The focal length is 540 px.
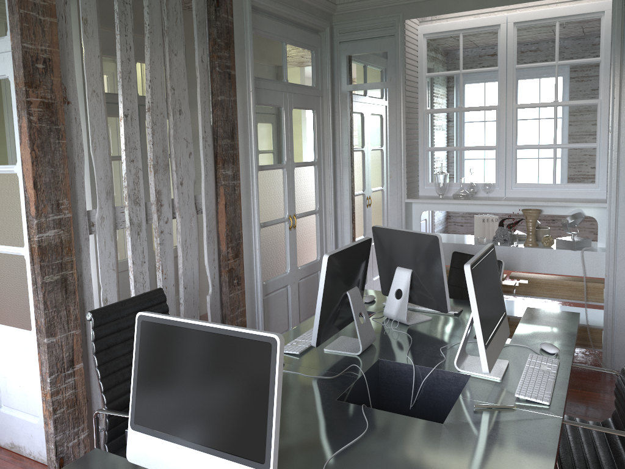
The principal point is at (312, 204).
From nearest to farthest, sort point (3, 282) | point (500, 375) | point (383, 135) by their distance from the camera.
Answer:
point (500, 375), point (3, 282), point (383, 135)

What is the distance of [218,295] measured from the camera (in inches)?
136

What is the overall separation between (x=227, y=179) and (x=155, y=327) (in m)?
2.00

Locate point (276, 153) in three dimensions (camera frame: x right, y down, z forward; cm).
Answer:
(-27, -38, 405)

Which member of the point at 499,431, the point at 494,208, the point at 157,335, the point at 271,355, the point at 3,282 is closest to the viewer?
the point at 271,355

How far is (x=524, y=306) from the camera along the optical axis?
4.44 meters

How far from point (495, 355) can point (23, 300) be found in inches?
93.8

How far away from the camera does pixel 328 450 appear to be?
1.67 m

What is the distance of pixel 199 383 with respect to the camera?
1.42 m

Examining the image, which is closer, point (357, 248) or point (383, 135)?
point (357, 248)

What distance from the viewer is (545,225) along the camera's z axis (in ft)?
24.7

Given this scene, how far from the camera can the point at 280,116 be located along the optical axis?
13.4 ft

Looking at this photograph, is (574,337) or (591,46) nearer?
(574,337)

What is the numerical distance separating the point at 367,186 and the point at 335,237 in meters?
0.95

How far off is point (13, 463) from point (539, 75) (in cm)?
439

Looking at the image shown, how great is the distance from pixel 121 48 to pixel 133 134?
429mm

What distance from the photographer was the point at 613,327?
387 cm

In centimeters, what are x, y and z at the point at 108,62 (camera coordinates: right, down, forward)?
(-209, -145, 553)

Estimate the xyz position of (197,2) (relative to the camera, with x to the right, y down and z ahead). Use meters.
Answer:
(-0.68, -1.20, 3.21)

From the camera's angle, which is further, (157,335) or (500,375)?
(500,375)

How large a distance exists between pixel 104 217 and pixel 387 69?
2.76m

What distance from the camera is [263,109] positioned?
3882 millimetres

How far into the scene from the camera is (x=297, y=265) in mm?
4365
